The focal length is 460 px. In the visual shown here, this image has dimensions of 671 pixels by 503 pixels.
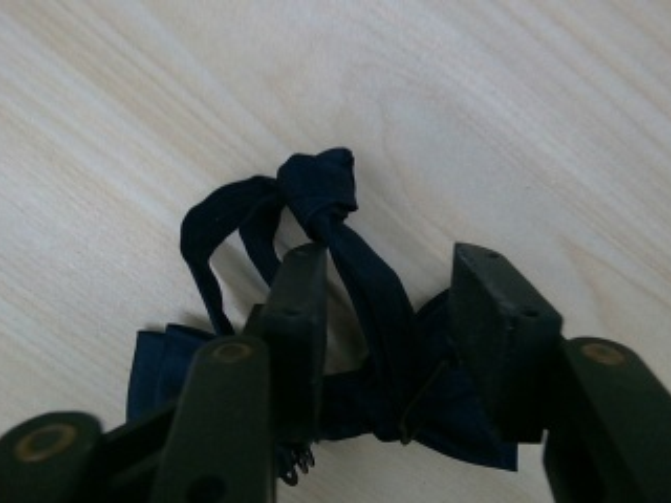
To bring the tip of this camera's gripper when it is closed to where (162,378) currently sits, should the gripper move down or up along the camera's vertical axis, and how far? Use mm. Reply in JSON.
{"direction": "down", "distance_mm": 28}

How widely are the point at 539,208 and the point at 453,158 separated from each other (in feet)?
0.103

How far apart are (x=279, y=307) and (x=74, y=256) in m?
0.090

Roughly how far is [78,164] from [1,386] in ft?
0.227

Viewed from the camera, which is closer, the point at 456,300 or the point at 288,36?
the point at 456,300

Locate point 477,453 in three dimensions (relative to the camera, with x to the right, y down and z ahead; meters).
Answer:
(0.038, 0.055, 0.122)

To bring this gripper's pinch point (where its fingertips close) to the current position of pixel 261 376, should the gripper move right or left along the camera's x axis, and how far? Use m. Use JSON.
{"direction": "left", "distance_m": 0.023}

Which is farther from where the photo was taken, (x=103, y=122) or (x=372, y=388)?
(x=103, y=122)

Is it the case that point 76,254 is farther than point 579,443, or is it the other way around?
point 76,254

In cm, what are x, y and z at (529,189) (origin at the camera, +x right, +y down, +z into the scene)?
(6.0, -1.9, 13.9)

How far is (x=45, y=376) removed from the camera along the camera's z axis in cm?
13.6

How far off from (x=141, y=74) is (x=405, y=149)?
0.261 ft

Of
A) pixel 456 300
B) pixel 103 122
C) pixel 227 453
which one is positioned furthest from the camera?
pixel 103 122

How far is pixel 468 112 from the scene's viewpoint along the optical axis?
13.6 cm

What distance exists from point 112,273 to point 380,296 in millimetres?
83

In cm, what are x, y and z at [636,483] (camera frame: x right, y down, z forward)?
(3.1, 2.4, 4.6)

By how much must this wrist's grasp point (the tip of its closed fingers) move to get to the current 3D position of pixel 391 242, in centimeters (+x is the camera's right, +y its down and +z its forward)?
(0.5, -0.9, 2.6)

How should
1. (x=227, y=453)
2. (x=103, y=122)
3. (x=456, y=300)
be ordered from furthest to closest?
(x=103, y=122) > (x=456, y=300) > (x=227, y=453)

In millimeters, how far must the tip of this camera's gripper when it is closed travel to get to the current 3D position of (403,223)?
31

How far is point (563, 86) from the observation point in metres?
0.137

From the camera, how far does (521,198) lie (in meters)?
0.139

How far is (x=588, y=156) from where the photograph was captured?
13.9 centimetres

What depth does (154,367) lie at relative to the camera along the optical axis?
0.423ft

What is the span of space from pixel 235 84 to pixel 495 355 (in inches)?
4.09

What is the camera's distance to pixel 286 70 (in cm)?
13.3

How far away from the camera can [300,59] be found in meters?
0.133

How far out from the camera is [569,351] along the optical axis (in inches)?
2.70
